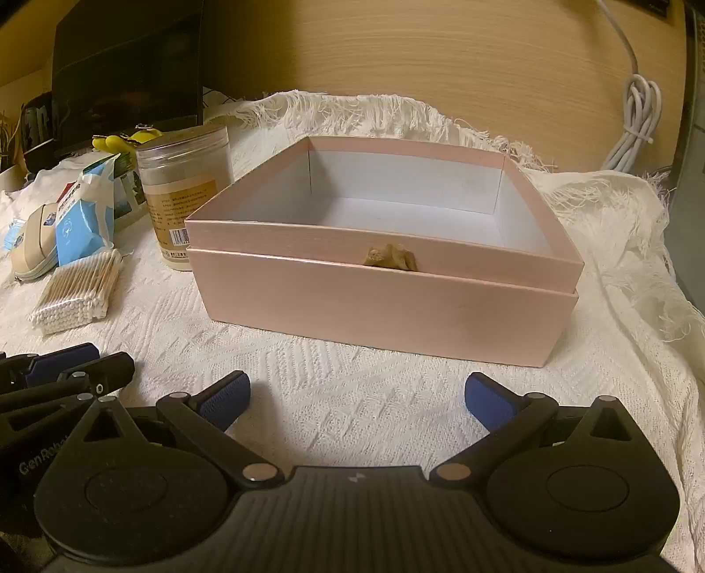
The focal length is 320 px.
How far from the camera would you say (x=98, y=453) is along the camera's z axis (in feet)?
0.14

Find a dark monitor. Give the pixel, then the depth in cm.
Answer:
(128, 71), 33.2 cm

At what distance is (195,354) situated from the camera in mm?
162

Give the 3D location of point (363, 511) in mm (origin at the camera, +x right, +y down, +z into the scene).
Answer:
(1, 33, 43)

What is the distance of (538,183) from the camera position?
0.29 meters

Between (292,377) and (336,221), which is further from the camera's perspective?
(336,221)

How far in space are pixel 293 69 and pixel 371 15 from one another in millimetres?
137

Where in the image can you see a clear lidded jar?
(185, 185)

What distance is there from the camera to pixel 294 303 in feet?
0.52

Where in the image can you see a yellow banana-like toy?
(121, 140)

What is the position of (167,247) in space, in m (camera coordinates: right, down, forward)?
(-0.141, -0.036, 0.216)

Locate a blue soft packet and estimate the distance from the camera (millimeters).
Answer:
(84, 221), 208 millimeters

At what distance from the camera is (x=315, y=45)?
34.5 cm

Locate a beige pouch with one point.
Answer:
[35, 254]

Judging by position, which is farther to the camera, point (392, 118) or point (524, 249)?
point (392, 118)

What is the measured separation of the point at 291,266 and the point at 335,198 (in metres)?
0.19

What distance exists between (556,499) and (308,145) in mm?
313

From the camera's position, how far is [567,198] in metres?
0.27

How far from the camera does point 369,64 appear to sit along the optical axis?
336 millimetres

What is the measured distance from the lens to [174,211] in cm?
19.6

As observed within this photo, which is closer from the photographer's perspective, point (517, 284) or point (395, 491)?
point (395, 491)

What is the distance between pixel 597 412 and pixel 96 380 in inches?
7.40

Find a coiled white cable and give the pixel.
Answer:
(635,128)
